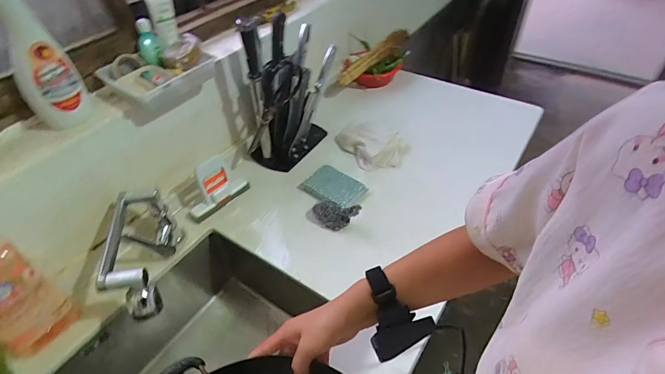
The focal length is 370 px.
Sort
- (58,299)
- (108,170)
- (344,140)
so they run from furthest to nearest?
1. (344,140)
2. (108,170)
3. (58,299)

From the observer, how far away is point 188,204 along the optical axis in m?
0.855

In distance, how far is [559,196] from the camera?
256 millimetres

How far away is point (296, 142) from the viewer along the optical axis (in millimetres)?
945

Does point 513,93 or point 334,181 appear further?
point 513,93

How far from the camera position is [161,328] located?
31.52 inches

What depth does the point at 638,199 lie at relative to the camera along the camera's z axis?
19.7 centimetres

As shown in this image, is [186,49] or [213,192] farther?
[213,192]

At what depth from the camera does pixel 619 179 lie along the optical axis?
0.677 ft

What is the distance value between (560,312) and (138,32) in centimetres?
80.6

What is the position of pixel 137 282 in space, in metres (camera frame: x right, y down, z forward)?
(-0.302, 0.147, 0.574)

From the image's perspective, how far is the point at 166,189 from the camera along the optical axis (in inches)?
32.39

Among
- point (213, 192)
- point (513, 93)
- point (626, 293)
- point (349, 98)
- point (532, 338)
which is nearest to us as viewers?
point (626, 293)

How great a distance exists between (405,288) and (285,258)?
0.422 meters

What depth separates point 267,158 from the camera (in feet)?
3.022

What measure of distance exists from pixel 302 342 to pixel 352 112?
76.7cm

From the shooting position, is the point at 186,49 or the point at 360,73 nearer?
the point at 186,49

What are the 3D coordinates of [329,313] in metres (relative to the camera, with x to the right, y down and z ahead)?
(-0.004, 0.147, 0.433)

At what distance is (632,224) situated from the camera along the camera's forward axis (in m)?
0.199

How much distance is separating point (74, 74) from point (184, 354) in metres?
0.597

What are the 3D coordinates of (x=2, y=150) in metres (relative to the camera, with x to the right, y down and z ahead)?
(-0.543, -0.060, 0.610)

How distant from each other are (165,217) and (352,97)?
2.143 ft

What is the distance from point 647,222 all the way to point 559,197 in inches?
2.58
